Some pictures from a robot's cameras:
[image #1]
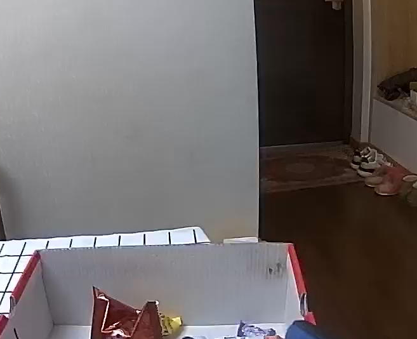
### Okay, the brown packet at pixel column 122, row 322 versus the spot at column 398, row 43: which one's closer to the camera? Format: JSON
{"answer": "brown packet at pixel column 122, row 322"}

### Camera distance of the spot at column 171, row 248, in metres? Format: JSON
{"answer_m": 0.49}

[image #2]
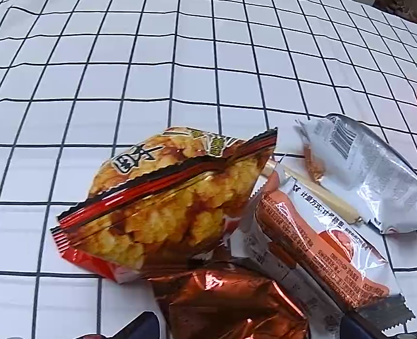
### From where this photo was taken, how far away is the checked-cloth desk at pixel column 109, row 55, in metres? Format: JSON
{"answer_m": 0.31}

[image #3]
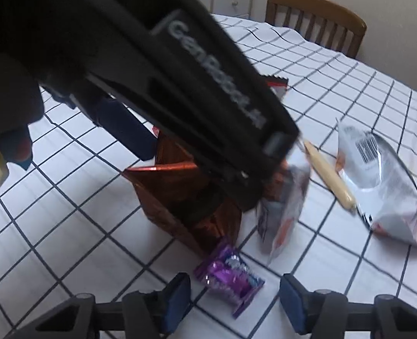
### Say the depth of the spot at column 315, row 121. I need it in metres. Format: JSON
{"answer_m": 0.30}

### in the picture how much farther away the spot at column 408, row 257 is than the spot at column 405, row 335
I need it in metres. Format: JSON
{"answer_m": 0.13}

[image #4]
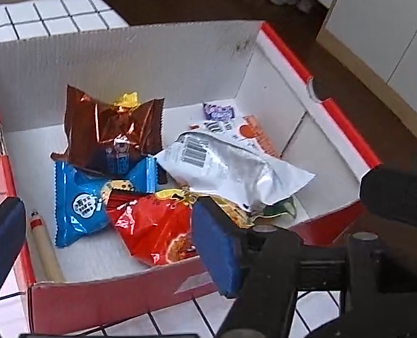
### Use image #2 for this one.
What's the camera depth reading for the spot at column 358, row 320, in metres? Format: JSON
{"answer_m": 0.11}

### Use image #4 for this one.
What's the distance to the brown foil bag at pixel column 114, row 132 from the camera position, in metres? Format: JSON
{"answer_m": 0.37}

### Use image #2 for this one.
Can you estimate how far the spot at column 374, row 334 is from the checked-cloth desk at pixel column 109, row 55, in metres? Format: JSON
{"answer_m": 0.30}

